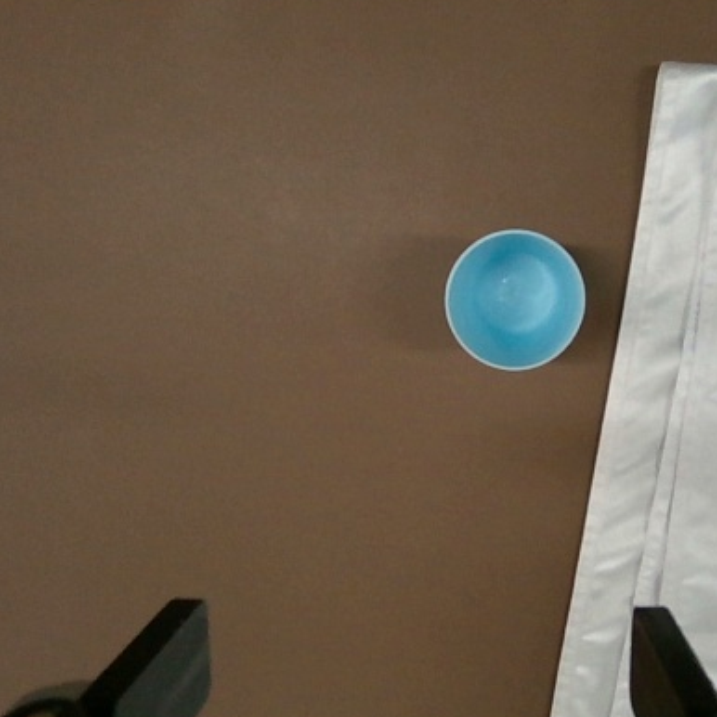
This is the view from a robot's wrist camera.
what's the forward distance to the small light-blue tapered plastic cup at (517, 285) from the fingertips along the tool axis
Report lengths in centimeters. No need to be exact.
32
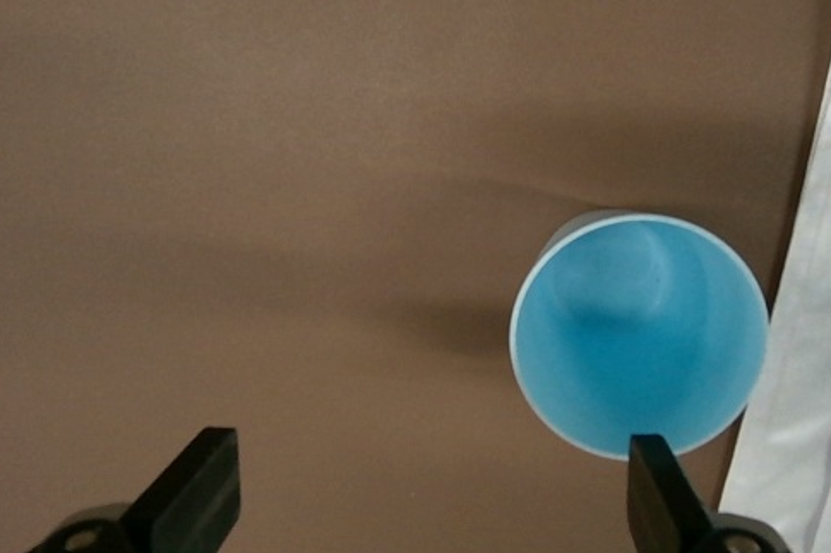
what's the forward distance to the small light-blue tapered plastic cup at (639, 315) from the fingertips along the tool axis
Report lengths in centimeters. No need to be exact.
12
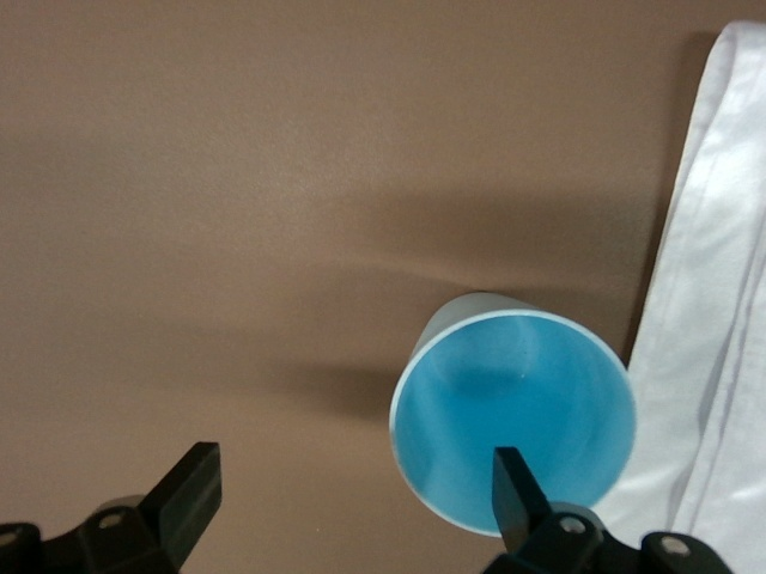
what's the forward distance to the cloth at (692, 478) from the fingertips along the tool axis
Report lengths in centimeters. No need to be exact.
6
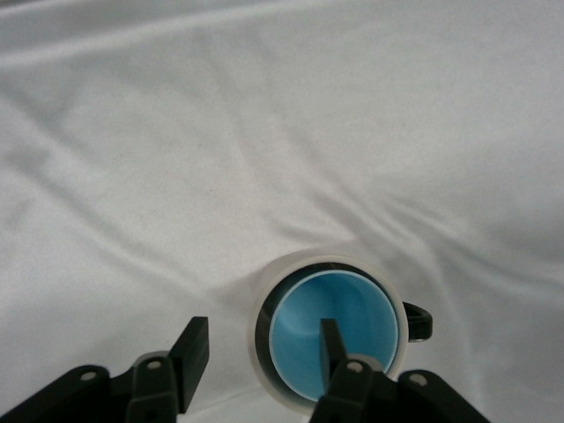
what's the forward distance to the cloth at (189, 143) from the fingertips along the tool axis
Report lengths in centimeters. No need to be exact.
12
